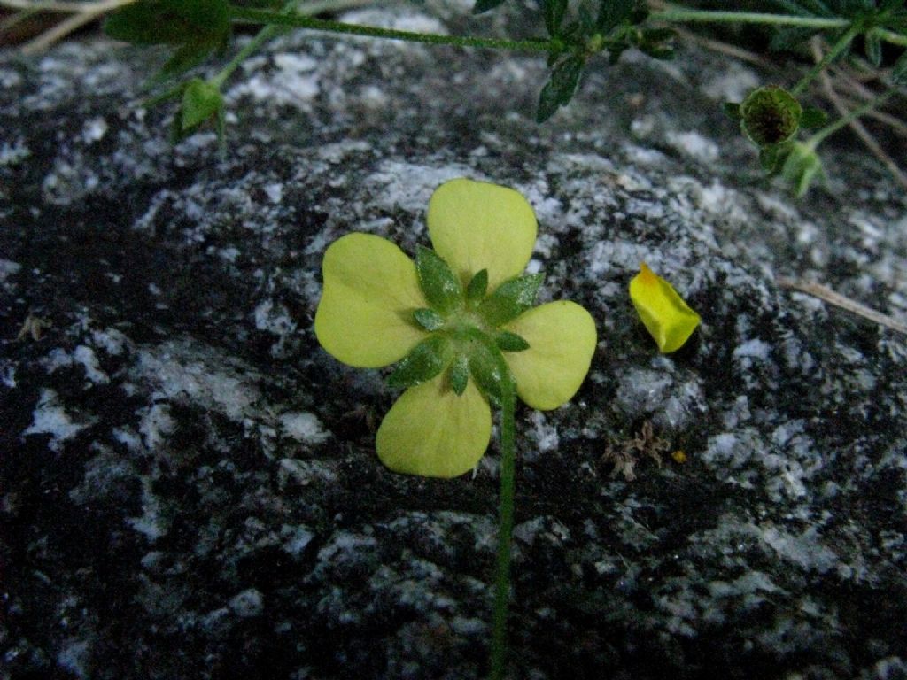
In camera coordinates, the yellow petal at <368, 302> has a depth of 0.05 m.
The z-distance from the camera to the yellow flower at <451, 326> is 0.05 m.
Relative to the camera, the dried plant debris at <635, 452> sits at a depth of 0.06 m.
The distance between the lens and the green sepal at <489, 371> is 0.05 m.
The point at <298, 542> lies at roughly 0.05 m from the camera.
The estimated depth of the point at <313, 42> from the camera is 0.07 m.
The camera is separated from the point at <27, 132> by 0.07 m.
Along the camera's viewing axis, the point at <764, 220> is 0.07 m out.
